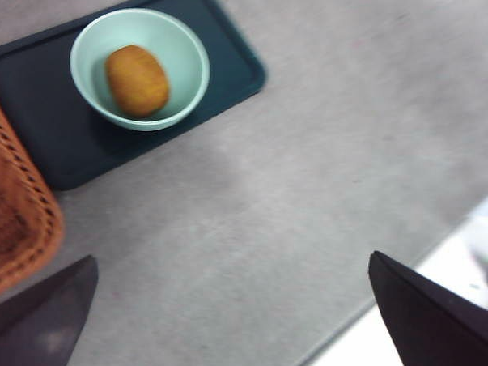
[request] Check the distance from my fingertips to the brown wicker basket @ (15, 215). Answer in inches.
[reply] around 10.7 in
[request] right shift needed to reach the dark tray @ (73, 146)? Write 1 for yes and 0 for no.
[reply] 0
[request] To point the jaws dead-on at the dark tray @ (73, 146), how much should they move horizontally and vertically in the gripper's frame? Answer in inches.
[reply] left: 6.3 in, down: 1.1 in
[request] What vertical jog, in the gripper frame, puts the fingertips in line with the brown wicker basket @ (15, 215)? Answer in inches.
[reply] down: 2.9 in
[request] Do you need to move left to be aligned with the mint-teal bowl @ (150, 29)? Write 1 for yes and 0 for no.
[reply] 1
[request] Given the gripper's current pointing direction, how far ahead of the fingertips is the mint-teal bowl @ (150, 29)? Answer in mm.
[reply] around 299 mm
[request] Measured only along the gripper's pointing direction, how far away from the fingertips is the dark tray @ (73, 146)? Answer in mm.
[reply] around 243 mm
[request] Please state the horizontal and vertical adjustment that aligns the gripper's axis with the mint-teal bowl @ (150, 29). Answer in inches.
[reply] left: 3.4 in, up: 3.1 in
